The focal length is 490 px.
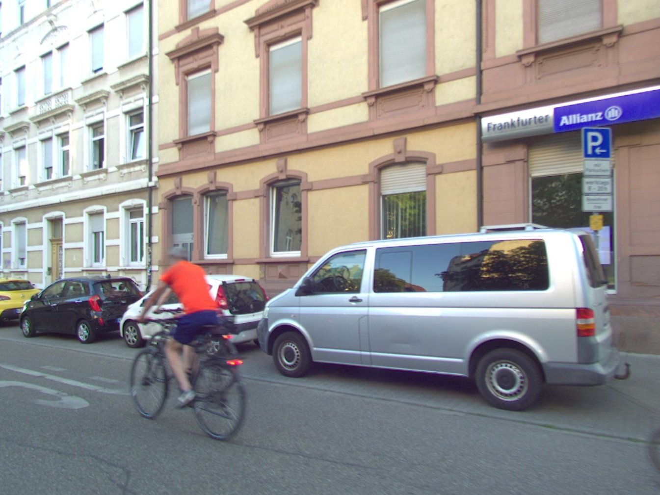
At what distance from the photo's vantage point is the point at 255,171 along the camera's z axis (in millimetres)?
13619

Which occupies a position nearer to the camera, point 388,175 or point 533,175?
point 533,175

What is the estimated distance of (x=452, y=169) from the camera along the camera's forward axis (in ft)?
35.0

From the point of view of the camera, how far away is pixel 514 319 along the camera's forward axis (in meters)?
5.45

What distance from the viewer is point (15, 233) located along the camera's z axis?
2127 cm

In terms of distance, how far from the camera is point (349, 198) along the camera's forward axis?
12013 millimetres

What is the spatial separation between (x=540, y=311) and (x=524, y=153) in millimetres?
5255

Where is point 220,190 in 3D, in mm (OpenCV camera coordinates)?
(-3311, -1672, 14468)

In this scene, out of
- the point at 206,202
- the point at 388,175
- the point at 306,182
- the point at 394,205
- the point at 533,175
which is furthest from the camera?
the point at 206,202

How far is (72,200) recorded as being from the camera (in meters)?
18.2

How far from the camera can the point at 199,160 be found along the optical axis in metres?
14.7

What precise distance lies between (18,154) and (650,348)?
79.2 feet

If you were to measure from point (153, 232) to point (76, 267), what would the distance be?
4.83 m

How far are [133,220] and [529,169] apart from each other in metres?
12.8

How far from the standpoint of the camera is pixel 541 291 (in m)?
5.36

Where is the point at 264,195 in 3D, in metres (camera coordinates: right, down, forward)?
(-1.83, -1.40, 13.40)

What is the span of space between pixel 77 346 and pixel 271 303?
5.59m

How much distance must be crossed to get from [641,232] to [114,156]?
15809mm

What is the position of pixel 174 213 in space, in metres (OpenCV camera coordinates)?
(-5.15, -1.11, 15.80)

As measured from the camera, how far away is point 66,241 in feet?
61.6

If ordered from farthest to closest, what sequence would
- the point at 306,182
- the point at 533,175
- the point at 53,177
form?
the point at 53,177 → the point at 306,182 → the point at 533,175

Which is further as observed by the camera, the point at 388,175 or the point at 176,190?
the point at 176,190

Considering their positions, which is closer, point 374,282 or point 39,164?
point 374,282
